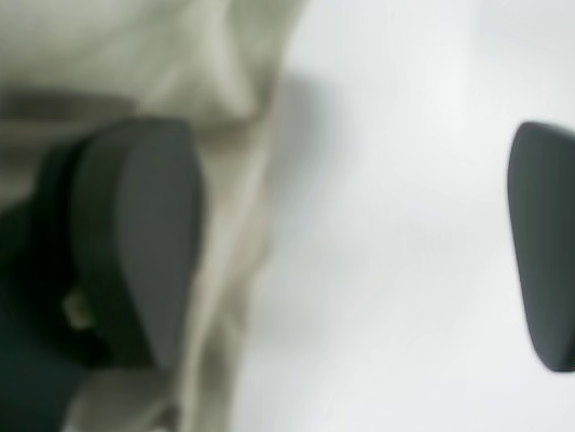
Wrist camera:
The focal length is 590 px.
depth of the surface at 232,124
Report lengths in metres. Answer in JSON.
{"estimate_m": 0.159}
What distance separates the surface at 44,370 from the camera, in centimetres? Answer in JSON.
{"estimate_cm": 8.4}
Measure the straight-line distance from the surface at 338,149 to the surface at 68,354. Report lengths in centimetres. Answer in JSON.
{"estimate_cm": 10.1}
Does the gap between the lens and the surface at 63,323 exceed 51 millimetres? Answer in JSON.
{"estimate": true}
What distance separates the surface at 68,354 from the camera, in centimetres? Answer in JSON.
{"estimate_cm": 8.9}
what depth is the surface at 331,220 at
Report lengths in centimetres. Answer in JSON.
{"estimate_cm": 17.5}
